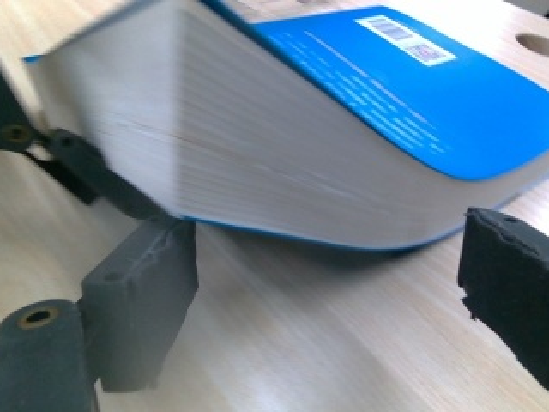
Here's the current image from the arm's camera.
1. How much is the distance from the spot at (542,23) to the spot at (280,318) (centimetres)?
44.7 cm
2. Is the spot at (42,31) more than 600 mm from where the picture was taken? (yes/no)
No
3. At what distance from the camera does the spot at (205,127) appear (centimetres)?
That's 8.4 cm.
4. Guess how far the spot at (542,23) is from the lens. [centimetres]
I'd say 38.2 cm.
